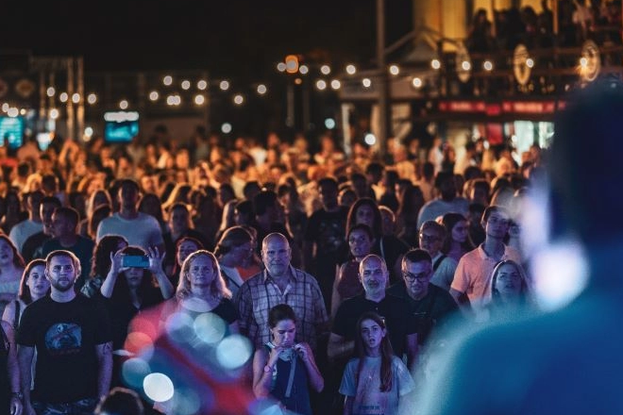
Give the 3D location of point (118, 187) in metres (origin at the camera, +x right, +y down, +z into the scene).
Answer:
(-1.89, -0.20, 16.41)

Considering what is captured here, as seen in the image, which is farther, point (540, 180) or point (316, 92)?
point (316, 92)

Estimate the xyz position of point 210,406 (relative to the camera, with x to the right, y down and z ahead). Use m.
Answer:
(-0.59, 1.15, 9.69)

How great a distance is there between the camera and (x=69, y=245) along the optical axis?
508 inches

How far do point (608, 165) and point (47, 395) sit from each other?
7.47 meters

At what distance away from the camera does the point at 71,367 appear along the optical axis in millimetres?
9166

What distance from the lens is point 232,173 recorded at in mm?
24169

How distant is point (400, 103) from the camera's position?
3699 cm

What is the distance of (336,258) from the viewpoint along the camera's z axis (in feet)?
44.6

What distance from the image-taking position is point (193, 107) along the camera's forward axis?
53733mm

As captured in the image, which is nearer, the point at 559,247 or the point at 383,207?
the point at 559,247

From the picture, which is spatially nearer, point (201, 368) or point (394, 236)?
point (201, 368)

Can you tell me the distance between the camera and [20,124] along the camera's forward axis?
35.3m

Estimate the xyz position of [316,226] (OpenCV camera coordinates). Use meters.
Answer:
(0.04, 0.17, 14.33)

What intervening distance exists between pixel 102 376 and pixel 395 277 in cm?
393

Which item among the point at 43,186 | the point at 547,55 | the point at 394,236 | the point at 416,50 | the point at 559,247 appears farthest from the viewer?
the point at 416,50

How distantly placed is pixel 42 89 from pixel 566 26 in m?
10.5

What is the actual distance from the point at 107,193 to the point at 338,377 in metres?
7.21

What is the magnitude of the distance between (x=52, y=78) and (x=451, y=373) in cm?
3145

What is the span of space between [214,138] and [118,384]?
21905 mm

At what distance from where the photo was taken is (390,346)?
9.47 meters

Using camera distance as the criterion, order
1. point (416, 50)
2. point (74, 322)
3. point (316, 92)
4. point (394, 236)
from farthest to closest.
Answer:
point (316, 92)
point (416, 50)
point (394, 236)
point (74, 322)

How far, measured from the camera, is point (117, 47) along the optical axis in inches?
2651
